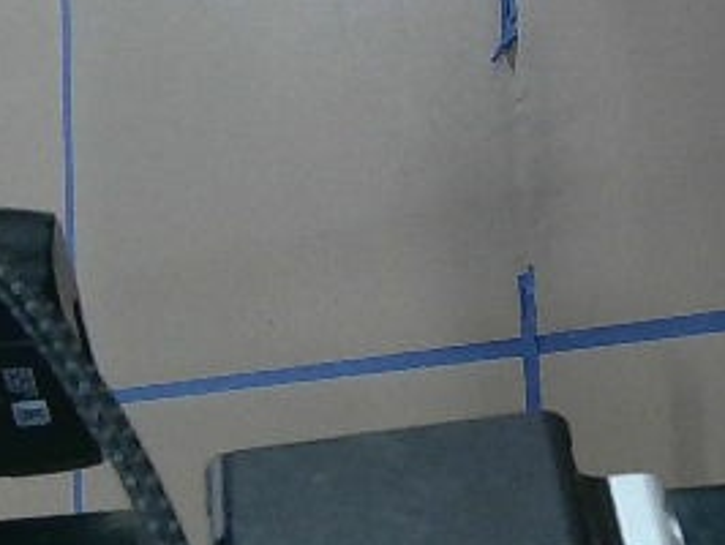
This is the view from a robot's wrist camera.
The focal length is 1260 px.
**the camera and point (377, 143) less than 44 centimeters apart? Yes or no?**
no

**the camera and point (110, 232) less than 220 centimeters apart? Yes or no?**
yes

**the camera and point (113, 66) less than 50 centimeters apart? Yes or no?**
no

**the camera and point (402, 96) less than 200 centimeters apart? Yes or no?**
yes

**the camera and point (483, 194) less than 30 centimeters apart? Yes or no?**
no

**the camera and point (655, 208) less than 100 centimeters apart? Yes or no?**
yes

